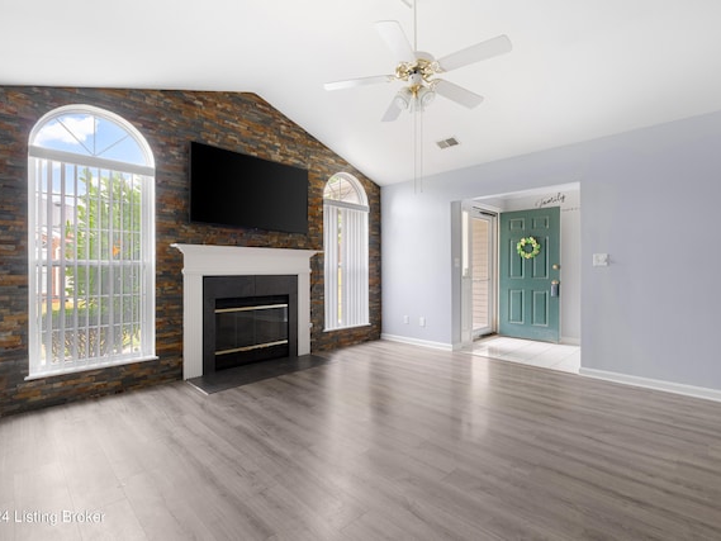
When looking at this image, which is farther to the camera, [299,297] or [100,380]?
[299,297]

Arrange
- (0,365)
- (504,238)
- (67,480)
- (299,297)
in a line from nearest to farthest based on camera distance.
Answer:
(67,480) → (0,365) → (299,297) → (504,238)

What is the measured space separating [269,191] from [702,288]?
462 cm

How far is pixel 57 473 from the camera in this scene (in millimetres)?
2240

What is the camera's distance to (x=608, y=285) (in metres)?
3.91

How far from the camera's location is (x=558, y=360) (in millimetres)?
4754

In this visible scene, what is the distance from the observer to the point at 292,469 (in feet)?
7.35

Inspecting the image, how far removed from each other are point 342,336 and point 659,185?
422 cm

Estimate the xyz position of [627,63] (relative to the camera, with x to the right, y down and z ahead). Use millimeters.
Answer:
(2188, -1688, 2990)

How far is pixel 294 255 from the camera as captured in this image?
493cm

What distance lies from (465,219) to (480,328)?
195 cm

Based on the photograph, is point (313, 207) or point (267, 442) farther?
point (313, 207)

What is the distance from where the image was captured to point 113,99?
11.9 ft

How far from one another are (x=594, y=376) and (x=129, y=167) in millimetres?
5308

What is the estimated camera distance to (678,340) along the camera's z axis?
137 inches

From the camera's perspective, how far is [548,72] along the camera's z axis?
3.24 metres

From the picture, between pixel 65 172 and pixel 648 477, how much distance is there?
4986 millimetres

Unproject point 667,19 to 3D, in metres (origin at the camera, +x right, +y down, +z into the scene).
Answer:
(2.15, -1.75, 2.55)

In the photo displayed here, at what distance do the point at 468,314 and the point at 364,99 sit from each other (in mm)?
3423

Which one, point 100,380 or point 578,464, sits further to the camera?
point 100,380

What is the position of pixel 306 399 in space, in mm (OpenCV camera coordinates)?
(-492, 1177, 3403)

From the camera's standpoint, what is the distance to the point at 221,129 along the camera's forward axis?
4363 mm

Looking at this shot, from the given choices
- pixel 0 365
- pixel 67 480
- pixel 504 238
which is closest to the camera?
pixel 67 480
